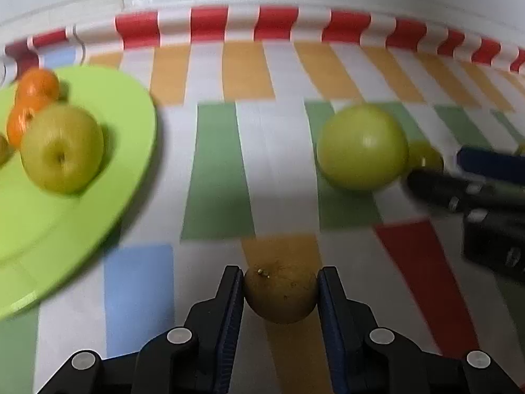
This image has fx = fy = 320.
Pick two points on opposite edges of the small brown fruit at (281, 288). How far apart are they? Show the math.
True span ≈ 2.3 cm
Endpoints: (281, 261), (281, 323)
Span in pixels = 323 - 261 = 62 px
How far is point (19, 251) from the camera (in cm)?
12.9
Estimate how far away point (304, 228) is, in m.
0.17
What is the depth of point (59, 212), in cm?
14.8
